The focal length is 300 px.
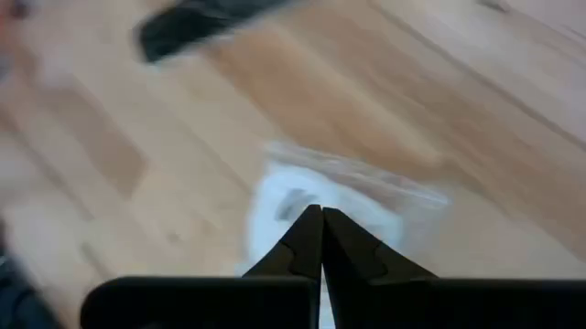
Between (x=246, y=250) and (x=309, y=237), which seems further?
(x=246, y=250)

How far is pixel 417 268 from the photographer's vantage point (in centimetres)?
6.2

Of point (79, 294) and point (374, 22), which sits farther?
point (79, 294)

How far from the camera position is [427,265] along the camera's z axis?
149 millimetres

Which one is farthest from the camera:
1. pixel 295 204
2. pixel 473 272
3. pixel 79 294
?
pixel 79 294

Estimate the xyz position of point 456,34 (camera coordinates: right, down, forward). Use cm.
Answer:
(7.2, -5.8, 13.0)

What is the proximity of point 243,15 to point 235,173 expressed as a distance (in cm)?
9.4

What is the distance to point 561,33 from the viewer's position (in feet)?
0.379

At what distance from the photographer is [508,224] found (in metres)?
0.132

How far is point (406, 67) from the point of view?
140mm

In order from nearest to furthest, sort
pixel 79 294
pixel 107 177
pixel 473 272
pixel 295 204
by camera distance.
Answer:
pixel 473 272 → pixel 295 204 → pixel 107 177 → pixel 79 294

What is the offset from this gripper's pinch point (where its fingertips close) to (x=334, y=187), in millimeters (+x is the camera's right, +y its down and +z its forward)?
(12, -6, 53)

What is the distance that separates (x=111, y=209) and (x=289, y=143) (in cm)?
17.8

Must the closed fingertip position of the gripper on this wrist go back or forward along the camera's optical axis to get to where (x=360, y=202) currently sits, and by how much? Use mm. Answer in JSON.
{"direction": "forward", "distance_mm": 48}

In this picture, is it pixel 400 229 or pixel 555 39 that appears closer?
pixel 555 39

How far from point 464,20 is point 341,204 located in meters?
0.103

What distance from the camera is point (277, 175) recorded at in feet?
0.578

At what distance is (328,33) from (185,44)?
0.317ft

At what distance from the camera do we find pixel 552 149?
0.399 feet

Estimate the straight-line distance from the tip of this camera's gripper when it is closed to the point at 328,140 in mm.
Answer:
62

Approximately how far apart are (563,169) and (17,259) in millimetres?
480

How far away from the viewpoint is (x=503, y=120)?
0.127 meters

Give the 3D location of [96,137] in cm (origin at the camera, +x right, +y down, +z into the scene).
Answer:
(-16.2, -2.3, 24.3)

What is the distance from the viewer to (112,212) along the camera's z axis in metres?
0.249

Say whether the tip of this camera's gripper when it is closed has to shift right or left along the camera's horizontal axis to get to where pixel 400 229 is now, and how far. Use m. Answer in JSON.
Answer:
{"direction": "right", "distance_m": 0.045}

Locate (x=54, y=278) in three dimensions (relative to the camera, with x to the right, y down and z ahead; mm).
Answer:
(-246, 116, 303)

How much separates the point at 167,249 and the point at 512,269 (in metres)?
0.218
